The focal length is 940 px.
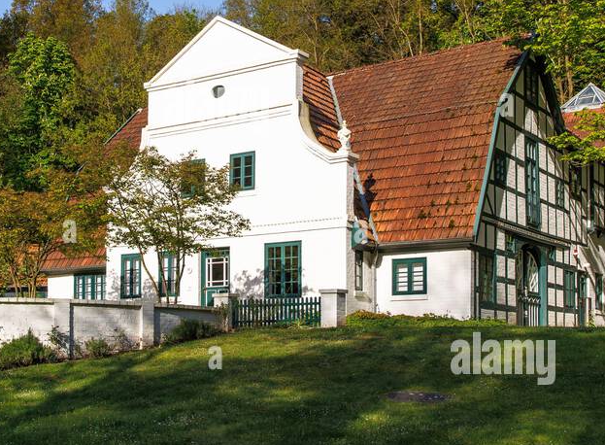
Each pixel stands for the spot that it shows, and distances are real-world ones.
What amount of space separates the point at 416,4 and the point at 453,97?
22.2m

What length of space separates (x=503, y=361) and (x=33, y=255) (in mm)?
16089

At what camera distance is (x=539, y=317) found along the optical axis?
2971 centimetres

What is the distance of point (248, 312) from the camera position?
24.5 meters

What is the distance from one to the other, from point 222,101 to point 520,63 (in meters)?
8.92

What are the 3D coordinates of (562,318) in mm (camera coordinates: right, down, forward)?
(8269, 3013, 31433)

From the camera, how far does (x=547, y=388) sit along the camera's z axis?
14.9m

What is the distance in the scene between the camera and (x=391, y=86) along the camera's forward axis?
30584 millimetres

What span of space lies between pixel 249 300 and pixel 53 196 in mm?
5780

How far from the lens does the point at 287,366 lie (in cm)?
1757

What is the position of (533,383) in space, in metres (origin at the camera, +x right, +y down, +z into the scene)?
(3.56, 2.47, 15.29)

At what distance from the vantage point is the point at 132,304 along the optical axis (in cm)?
2237

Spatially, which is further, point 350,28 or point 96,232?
point 350,28

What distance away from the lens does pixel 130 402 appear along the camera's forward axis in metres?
15.3

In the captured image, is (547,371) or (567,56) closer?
(547,371)

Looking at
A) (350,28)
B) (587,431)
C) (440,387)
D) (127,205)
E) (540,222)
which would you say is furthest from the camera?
(350,28)

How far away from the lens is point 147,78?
49668 mm

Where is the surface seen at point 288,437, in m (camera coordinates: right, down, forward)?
(-0.19, 2.76, 12.46)

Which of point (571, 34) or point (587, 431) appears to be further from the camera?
point (571, 34)

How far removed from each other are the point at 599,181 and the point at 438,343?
19095mm

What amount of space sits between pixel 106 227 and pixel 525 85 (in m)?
13.9

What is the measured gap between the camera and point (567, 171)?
32911 millimetres

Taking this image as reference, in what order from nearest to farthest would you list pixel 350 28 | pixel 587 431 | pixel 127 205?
pixel 587 431 → pixel 127 205 → pixel 350 28
